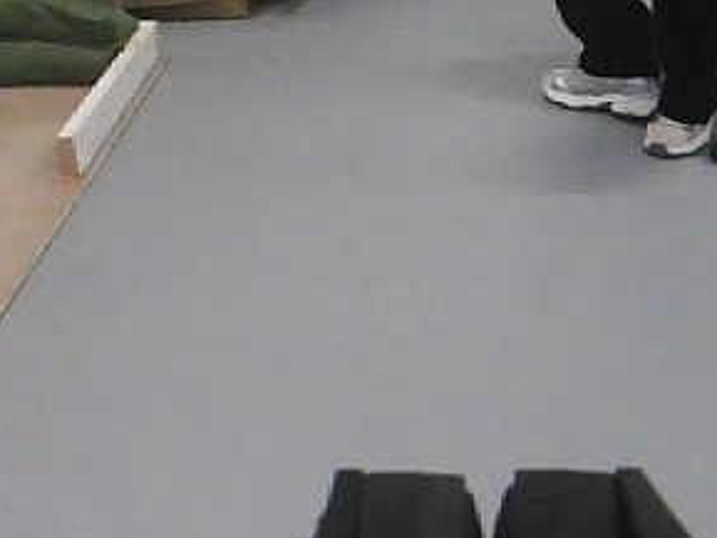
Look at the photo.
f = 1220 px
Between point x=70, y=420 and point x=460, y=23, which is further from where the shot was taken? point x=460, y=23
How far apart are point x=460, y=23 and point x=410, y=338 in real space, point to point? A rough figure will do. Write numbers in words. five feet
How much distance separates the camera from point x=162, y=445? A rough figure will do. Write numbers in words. five feet
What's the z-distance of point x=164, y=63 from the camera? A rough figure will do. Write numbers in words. nine feet
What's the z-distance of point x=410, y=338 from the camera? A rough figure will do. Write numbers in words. six feet
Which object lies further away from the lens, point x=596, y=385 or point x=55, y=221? point x=55, y=221
